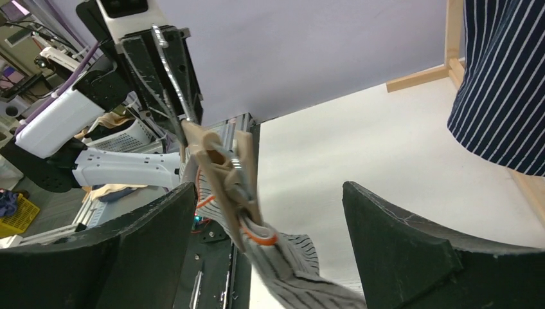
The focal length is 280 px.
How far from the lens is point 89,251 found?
0.206 ft

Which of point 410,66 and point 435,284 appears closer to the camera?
point 435,284

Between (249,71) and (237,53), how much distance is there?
0.058 meters

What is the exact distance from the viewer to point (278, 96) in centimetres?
80.7

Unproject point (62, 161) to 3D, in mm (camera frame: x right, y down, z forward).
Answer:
(-378, 10, 498)

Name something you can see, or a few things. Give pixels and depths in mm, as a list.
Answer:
- clip [228, 170]: 117 mm

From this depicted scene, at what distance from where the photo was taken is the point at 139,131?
0.901 metres

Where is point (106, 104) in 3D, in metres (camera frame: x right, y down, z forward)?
(-0.241, -0.074, 0.404)

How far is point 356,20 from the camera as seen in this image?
64.4cm

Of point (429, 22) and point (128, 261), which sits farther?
point (429, 22)

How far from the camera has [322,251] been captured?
1.552 feet

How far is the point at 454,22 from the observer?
530mm

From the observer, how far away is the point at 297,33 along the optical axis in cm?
67.4

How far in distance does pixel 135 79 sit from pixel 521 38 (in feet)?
1.075

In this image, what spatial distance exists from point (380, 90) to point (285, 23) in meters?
0.281

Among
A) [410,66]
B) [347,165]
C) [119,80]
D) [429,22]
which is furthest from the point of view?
[410,66]

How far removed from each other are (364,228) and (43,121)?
1.678 feet

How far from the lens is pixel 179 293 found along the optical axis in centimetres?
52.8
